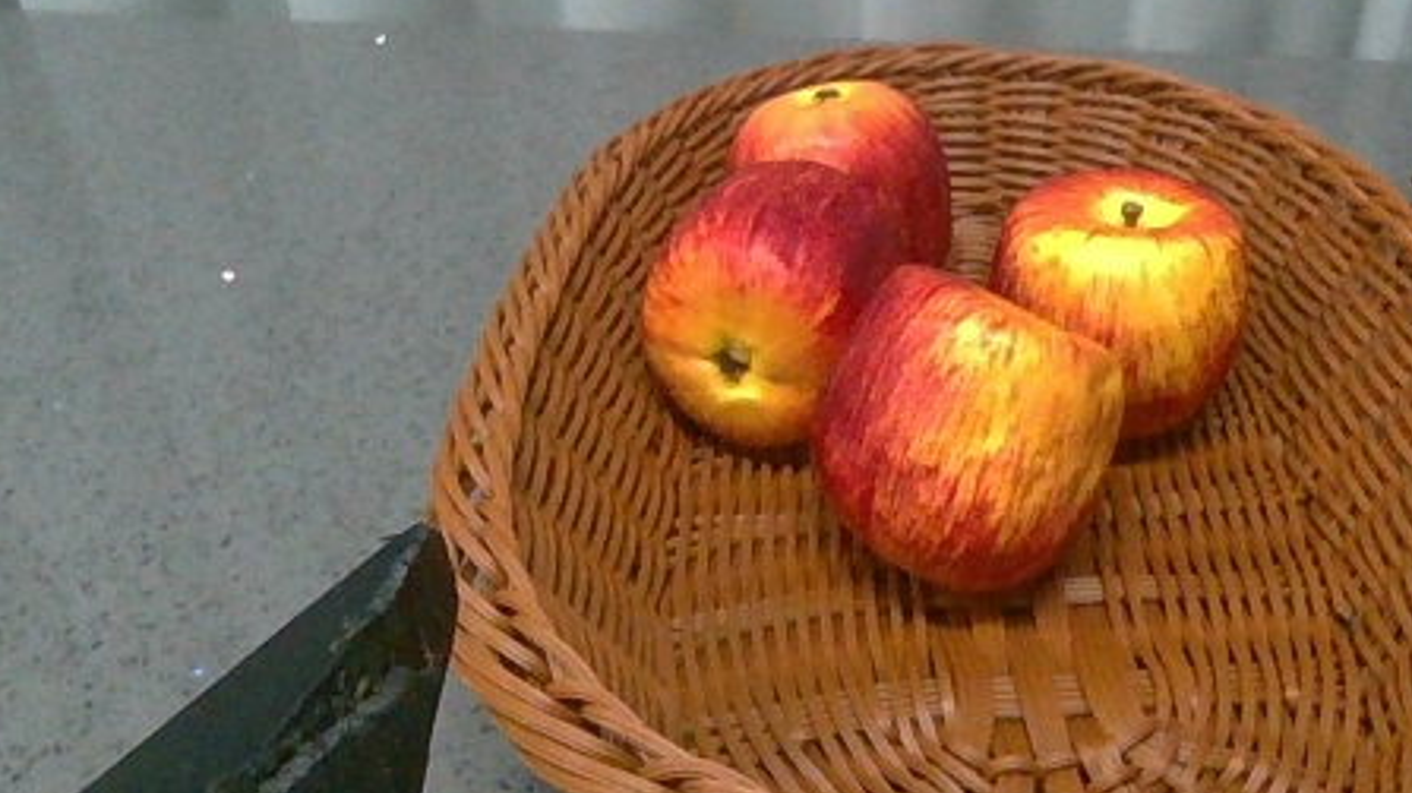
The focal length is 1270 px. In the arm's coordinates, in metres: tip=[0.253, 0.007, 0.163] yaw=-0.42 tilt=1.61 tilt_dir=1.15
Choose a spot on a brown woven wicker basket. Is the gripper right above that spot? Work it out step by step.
Brown woven wicker basket: at (1217, 766)
Going straight down, the gripper lands: below the image
Error right in the image ≈ 0.069 m
Error up in the image ≈ 0.096 m
Image right, in the arm's axes = (cos(yaw), sin(yaw)) = (cos(-0.42), sin(-0.42)) = (0.913, -0.408)
Image up, in the arm's axes = (-sin(yaw), cos(yaw)) = (0.408, 0.913)
Move = error right · image right + error up · image up = 0.069 · (0.913, -0.408) + 0.096 · (0.408, 0.913) = (0.102, 0.059) m
Target = tip + move = (0.253, 0.007) + (0.102, 0.059) = (0.355, 0.066) m
Distance to move = √(0.102² + 0.059²) = 0.118 m
Lined up (within 0.02 m)? 0.118 ≥ 0.02, so no
